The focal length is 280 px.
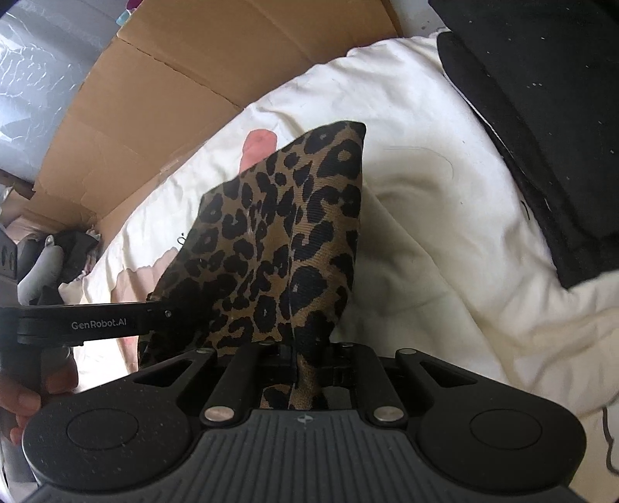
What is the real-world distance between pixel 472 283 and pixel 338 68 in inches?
9.08

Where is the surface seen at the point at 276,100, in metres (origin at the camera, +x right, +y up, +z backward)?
(-0.032, 0.181, -0.285)

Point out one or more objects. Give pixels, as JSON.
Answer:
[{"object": "leopard-print garment", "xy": [279, 240]}]

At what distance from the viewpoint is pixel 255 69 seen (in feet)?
0.885

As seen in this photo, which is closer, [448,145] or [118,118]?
[448,145]

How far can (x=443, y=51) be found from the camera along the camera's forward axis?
0.164 m

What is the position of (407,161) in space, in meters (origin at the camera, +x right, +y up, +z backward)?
(0.074, 0.071, -0.186)

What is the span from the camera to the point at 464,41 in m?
0.145

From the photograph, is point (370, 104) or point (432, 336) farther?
point (370, 104)

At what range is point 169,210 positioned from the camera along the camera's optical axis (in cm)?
36.0

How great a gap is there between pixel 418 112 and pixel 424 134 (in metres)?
0.022

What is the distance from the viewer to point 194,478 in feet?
0.116

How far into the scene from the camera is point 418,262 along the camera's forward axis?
0.164 metres

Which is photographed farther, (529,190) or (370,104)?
(370,104)

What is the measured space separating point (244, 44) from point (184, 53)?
0.215 ft

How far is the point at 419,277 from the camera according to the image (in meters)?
0.161

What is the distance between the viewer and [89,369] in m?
0.402

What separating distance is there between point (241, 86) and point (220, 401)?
1.112 ft
